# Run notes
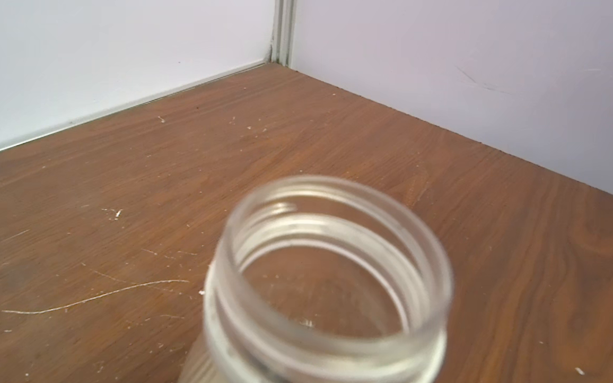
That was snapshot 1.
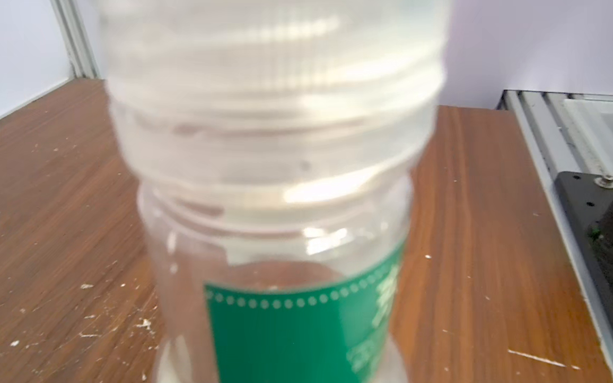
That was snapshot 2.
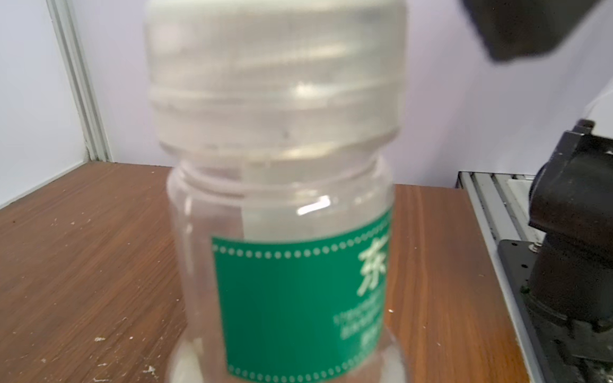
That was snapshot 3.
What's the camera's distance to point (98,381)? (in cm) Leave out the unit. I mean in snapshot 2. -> 20
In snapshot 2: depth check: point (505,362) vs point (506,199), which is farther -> point (506,199)
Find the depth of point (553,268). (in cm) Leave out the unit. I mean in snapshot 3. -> 33
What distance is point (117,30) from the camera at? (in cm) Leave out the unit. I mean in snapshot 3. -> 63
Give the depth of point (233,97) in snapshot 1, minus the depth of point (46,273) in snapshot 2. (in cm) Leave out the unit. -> 31
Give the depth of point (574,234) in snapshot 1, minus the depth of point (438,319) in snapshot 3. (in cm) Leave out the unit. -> 7
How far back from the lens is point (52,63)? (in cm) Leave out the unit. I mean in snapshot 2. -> 60
